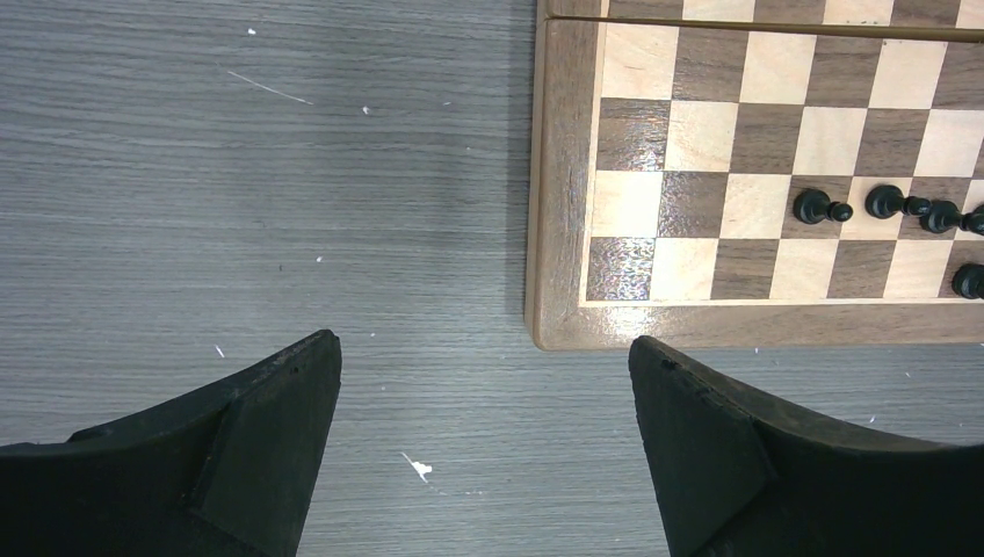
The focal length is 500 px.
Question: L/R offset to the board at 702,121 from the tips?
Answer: right: 9.3 centimeters

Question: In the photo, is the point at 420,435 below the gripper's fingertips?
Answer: yes

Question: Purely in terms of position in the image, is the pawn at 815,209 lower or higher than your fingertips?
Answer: higher

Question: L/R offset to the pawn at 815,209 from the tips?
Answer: right: 15.0 centimeters

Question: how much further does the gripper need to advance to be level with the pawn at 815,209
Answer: 8.8 centimeters

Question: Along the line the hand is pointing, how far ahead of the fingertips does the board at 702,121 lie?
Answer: 10.9 centimeters

